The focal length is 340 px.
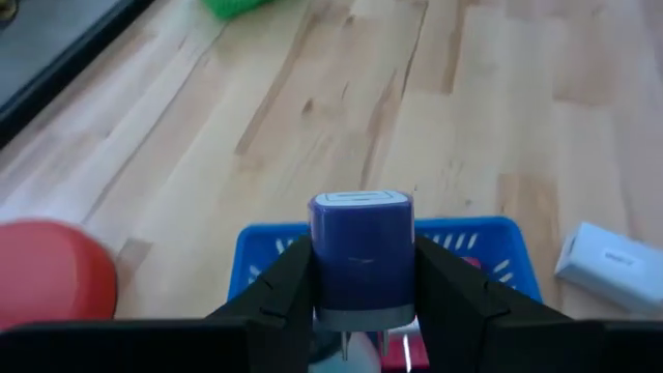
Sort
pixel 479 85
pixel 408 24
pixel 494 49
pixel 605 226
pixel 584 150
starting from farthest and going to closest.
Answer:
pixel 408 24, pixel 494 49, pixel 479 85, pixel 584 150, pixel 605 226

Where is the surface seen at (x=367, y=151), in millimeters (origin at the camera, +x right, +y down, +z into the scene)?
(27, -32, 282)

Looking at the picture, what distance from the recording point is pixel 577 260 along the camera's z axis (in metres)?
0.20

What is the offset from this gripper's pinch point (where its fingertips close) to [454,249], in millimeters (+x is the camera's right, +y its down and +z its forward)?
(56, 14, 75)

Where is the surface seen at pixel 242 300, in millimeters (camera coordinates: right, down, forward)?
(-18, 21, 64)

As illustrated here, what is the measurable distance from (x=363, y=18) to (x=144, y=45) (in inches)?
10.32

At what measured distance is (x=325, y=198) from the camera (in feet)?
0.30

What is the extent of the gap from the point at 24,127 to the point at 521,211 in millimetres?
465

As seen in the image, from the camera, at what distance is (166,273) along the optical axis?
0.24 m

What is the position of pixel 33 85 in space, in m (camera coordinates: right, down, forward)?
(-0.313, -0.108, 0.345)

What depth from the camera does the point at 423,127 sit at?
0.954ft

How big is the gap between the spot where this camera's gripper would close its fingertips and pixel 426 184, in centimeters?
16.3

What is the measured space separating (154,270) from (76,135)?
18.5cm

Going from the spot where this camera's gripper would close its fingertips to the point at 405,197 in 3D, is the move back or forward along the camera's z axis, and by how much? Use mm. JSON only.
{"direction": "back", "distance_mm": 19}

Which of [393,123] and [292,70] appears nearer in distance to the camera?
[393,123]

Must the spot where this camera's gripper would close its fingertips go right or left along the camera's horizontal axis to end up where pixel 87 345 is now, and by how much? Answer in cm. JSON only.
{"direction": "left", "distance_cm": 3.6}

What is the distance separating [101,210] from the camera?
0.27 metres

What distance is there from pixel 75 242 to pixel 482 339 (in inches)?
10.95

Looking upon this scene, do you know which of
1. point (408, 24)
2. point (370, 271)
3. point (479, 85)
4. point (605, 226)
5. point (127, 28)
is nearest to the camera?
point (370, 271)

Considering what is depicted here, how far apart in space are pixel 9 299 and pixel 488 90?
396 mm

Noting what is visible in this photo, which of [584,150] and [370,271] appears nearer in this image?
[370,271]

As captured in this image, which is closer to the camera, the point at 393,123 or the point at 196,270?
the point at 196,270

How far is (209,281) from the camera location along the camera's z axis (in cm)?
23.3

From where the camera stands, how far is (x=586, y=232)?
0.21m

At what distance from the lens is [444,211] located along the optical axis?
0.807 feet

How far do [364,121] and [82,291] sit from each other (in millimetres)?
244

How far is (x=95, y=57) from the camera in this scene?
0.39 meters
